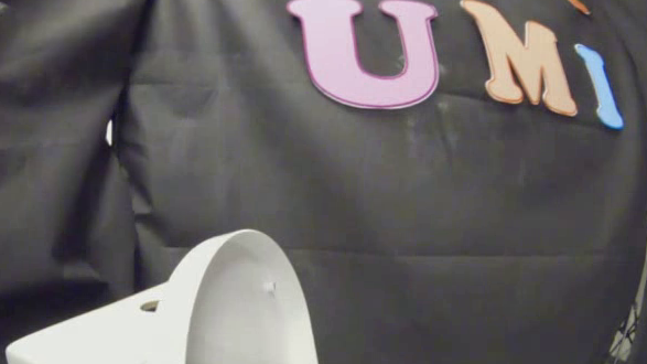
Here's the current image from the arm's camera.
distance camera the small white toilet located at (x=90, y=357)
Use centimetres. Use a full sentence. From the lens, the small white toilet located at (x=90, y=357) is about 18.0 cm away.
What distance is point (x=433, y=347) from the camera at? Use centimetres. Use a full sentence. Relative to the camera, point (x=433, y=347) sits at a depth of 66.9 cm.
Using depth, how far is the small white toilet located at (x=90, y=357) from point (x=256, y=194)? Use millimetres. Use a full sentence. The actual distance between the small white toilet located at (x=90, y=357) and point (x=256, y=194) is close to 494 mm.
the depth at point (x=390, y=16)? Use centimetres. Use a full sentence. The range from the camera to point (x=390, y=16) is 69.5 cm.
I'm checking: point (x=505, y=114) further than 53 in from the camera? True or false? false
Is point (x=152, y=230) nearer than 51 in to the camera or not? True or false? true
